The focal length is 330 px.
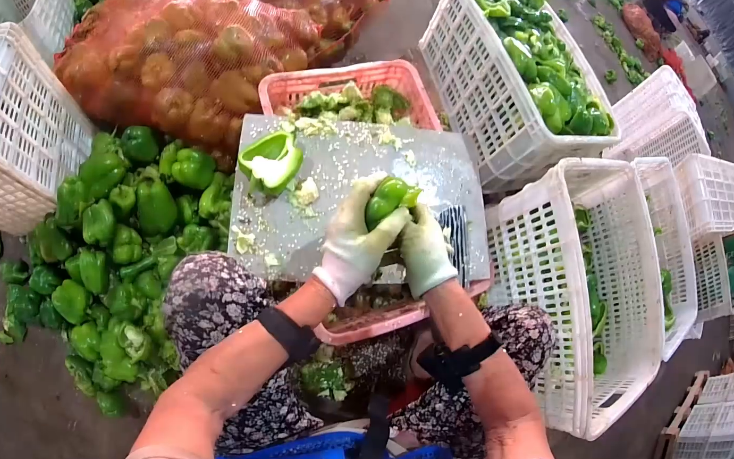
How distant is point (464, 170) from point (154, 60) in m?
0.70

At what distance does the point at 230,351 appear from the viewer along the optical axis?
0.955 feet

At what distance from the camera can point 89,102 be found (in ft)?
1.71

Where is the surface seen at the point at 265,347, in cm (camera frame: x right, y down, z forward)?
(-9.9, 12.3, 30.7)

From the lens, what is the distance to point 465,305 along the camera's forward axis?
35.1 centimetres

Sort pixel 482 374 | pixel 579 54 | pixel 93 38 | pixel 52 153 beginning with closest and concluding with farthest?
pixel 482 374
pixel 52 153
pixel 93 38
pixel 579 54

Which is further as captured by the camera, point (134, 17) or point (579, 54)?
point (579, 54)

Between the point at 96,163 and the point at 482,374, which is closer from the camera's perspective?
the point at 482,374

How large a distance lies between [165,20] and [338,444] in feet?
2.80

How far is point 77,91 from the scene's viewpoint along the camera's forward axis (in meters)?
0.51

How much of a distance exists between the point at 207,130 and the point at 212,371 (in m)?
0.54

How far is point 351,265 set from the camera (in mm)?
343

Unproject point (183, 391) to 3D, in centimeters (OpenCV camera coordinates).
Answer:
(-17.0, 16.7, 25.5)

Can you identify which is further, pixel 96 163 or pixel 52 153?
pixel 96 163

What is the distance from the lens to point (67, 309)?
45.0 centimetres

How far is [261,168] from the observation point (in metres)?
0.48

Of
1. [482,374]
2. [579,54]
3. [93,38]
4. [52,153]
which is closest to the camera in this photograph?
[482,374]

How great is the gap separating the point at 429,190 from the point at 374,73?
293 millimetres

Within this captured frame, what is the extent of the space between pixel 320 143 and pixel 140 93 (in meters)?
0.44

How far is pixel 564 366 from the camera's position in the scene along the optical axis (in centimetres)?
47.5

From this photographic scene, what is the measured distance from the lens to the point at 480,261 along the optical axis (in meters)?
0.58

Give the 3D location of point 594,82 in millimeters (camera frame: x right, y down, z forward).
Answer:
(616, -350, 638)

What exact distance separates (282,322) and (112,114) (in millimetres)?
647
